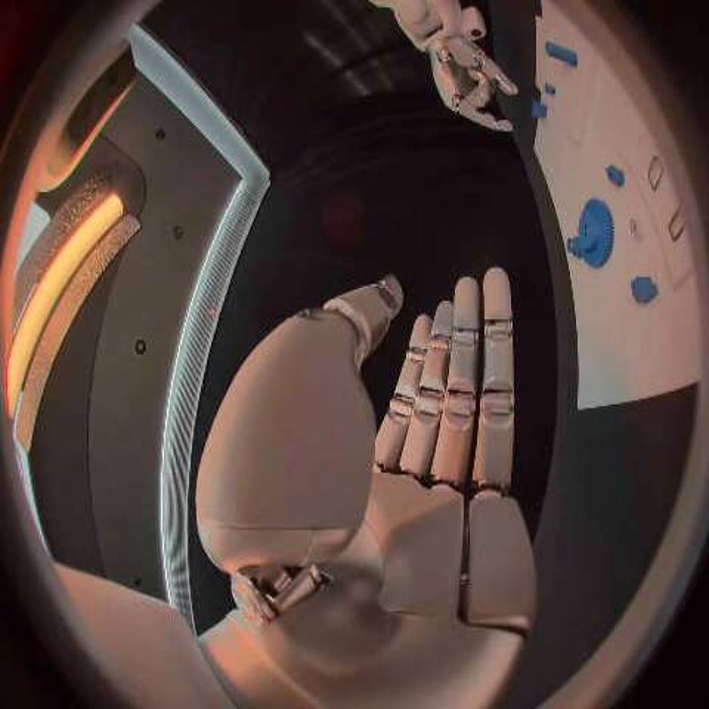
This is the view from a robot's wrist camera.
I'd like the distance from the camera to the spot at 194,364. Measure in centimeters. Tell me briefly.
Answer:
About 107 centimetres from the camera.
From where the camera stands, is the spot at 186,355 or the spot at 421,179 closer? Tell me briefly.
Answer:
The spot at 421,179 is nearer the lens.
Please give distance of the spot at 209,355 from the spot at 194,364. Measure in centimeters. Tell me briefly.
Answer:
Estimated: 12 centimetres.
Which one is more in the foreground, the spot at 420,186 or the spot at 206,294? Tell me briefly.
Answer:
The spot at 420,186.
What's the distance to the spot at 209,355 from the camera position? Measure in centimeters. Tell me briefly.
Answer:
The depth is 115 centimetres.
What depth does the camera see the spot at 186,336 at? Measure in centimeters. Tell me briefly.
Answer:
About 106 centimetres from the camera.
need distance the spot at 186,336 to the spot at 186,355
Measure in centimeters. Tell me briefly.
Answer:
It's about 11 centimetres.
